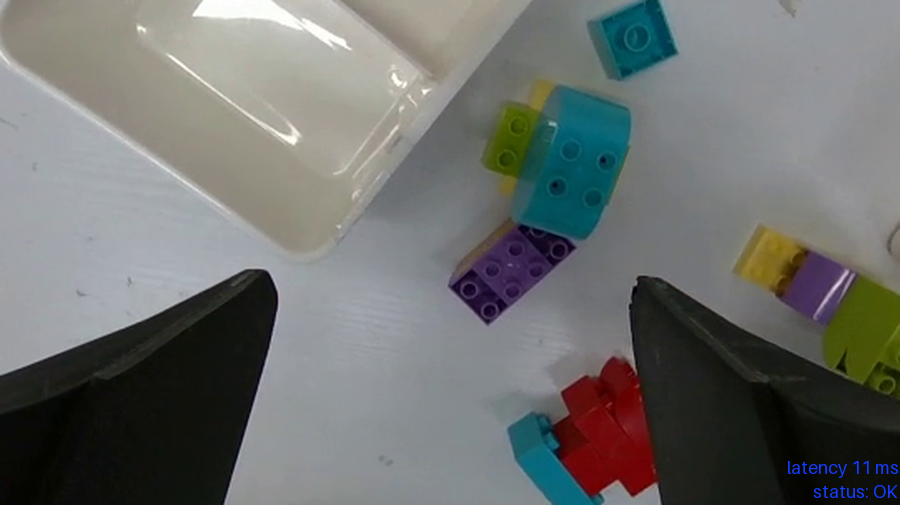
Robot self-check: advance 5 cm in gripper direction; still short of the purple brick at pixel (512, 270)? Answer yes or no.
yes
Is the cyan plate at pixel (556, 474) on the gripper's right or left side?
right
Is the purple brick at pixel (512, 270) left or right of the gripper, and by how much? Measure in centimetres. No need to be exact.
3 cm to the right
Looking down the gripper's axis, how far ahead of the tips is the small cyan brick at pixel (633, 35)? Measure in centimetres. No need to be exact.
19 cm
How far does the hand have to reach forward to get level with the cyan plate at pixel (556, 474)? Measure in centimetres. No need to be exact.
4 cm
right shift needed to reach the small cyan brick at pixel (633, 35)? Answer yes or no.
yes
